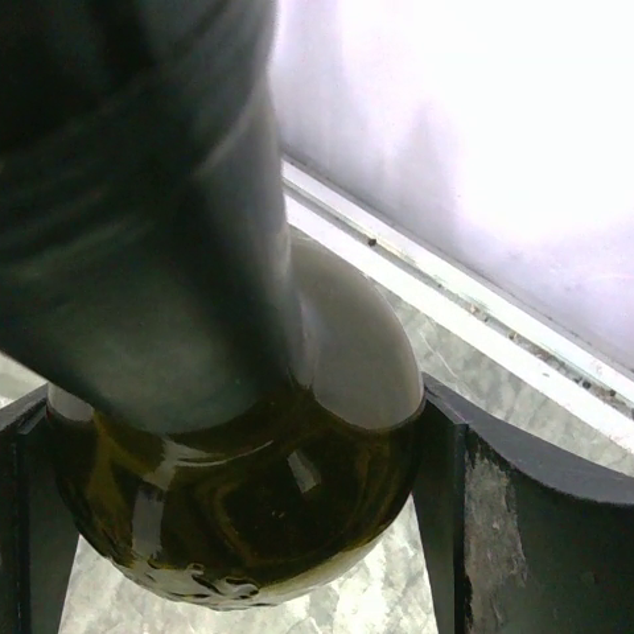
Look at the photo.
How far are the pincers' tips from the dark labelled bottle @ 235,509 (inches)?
2.2

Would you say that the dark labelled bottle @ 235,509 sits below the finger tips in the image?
yes

